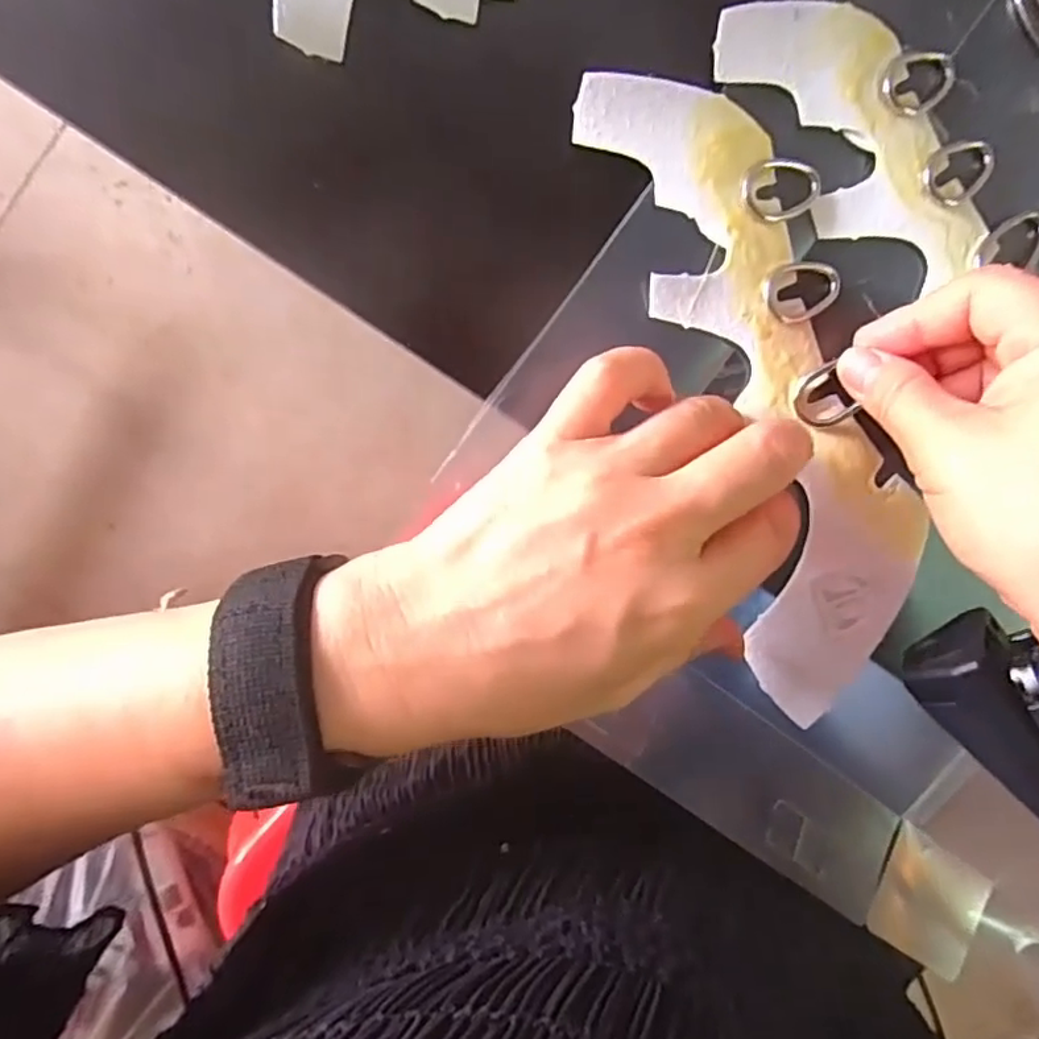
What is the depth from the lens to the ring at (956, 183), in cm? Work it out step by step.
Edge pixels: (923, 172), (992, 171)
True size parallel to the image plane ≈ 2.4 cm
Size in pixels = √((992 - 923)² + (172 - 171)²) = 69 px
Focal length ≈ 740 px
Distance from the camera = focal length · true size / size in pixels = 740 · 2.4 / 69 = 25.7 cm
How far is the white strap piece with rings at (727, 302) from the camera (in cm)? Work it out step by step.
Edge pixels: (603, 74), (814, 723)
True size parallel to the image plane ≈ 22.8 cm
Size in pixels = √((814 - 603)² + (723 - 74)²) = 682 px
Distance from the camera = focal length · true size / size in pixels = 740 · 22.8 / 682 = 24.7 cm
